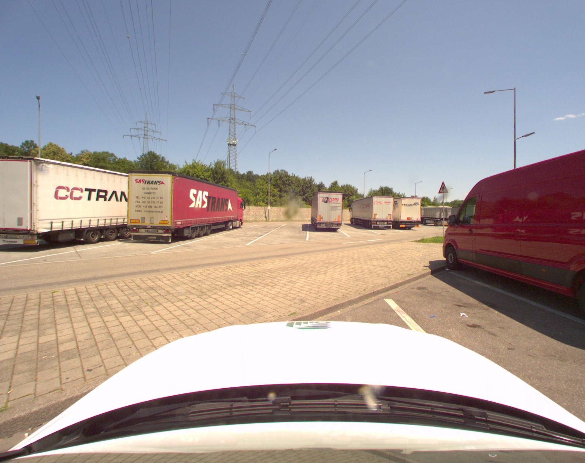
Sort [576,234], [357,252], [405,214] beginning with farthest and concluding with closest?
1. [405,214]
2. [357,252]
3. [576,234]

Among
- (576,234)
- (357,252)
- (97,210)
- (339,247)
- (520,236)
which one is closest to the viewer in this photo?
(576,234)

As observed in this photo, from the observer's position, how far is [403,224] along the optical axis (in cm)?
3267

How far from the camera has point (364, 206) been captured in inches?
1419

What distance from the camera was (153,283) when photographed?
602 cm

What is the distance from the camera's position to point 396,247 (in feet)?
40.8

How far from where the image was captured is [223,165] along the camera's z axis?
4782 centimetres

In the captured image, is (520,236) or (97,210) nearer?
(520,236)

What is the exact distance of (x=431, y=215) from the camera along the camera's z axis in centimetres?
4689

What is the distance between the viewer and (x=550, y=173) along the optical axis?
4359 millimetres

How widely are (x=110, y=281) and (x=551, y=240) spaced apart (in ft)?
29.5

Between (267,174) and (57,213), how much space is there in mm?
45281

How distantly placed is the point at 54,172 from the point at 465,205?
54.1 ft

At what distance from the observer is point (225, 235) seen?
21272mm

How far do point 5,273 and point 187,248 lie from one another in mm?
6697

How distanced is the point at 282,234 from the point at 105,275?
662 inches

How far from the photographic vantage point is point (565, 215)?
4.00 meters

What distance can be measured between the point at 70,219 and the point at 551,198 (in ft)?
58.5

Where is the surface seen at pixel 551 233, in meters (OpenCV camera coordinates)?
(4.22, 0.04, 4.23)

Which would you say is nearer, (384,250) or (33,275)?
(33,275)

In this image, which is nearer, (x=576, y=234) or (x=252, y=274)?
(x=576, y=234)

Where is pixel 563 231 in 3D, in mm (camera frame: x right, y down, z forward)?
(4201, -2, 4008)

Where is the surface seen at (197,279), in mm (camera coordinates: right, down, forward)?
(-2159, 1077, 6346)
